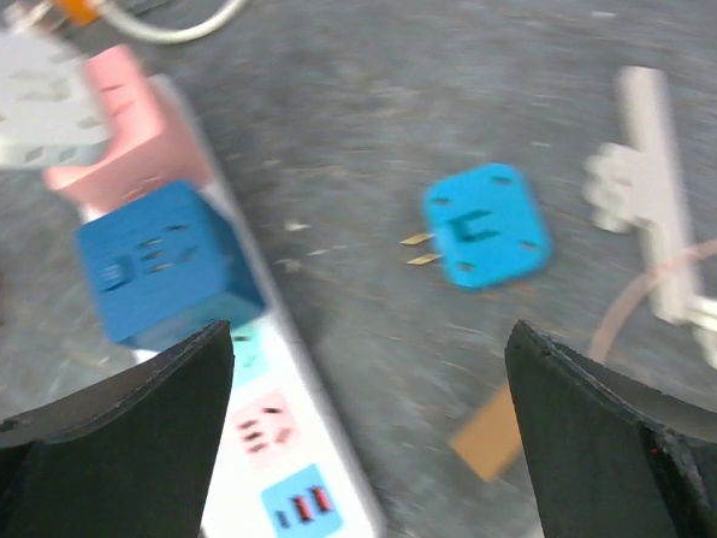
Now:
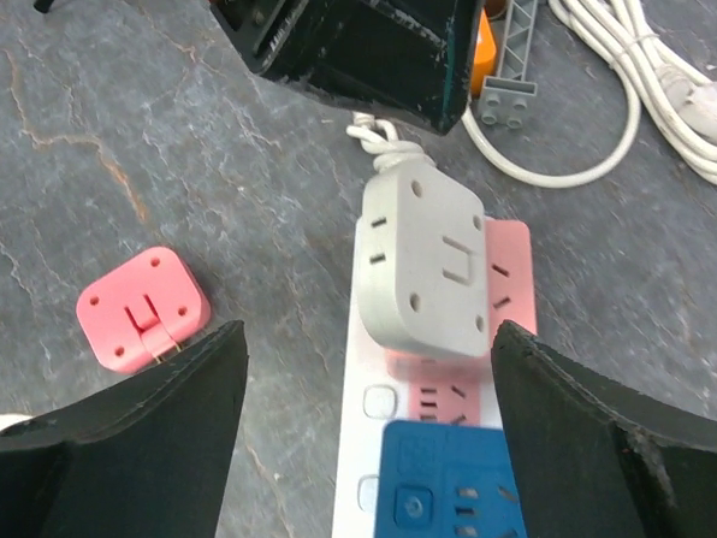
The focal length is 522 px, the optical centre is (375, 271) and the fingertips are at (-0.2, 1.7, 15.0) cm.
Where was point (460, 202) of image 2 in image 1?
[22, 49]
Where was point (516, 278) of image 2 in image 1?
[126, 87]
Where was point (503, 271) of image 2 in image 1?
[116, 88]
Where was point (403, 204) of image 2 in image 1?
out of view
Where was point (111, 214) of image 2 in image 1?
out of view
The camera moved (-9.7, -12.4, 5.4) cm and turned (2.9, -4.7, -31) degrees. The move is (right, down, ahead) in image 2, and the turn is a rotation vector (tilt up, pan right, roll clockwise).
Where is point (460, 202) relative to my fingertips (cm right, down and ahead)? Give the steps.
Match in image 1: (22, 49)
Lens distortion: small
Corrected for the turn = (22, 49) rotated by (-2.9, 4.7, 31) degrees = (232, -42)
Shift in y = -42 - 202 = -244 px
Pixels from centre = -42 - 271 = -313 px
Depth = (focal length * move down - pixels from centre * move ahead) / shift = (522 * (-12.4) - (-313) * 5.4) / (-244) = (-6472.8 - (-1690.2)) / (-244) = -4782.6 / (-244) = 19.6 cm
Right of the camera = (x - centre x) * depth / focal length = (460 - 375) * 19.6 / 522 = 3.2 cm
Down from the camera = (y - centre y) * depth / focal length = (202 - 271) * 19.6 / 522 = -2.6 cm
Offset = (right, down, depth) - fingertips = (3.2, -2.6, 19.6) - (-0.2, 1.7, 15.0) = (3.4, -4.3, 4.6) cm
Between the fingers? no
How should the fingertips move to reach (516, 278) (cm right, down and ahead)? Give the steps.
Match in image 1: (126, 87)
Lens distortion: small
Corrected for the turn = (126, 87) rotated by (-2.9, 4.7, 31) degrees = (295, 34)
Shift in y = 34 - 278 = -244 px
Pixels from centre = 34 - 271 = -237 px
Depth = (focal length * move down - pixels from centre * move ahead) / shift = (522 * (-12.4) - (-237) * 5.4) / (-244) = (-6472.8 - (-1279.8)) / (-244) = -5193 / (-244) = 21.3 cm
Right of the camera = (x - centre x) * depth / focal length = (516 - 375) * 21.3 / 522 = 5.8 cm
Down from the camera = (y - centre y) * depth / focal length = (278 - 271) * 21.3 / 522 = 0.3 cm
Offset = (right, down, depth) - fingertips = (5.8, 0.3, 21.3) - (-0.2, 1.7, 15.0) = (6.0, -1.4, 6.3) cm
Between the fingers? no
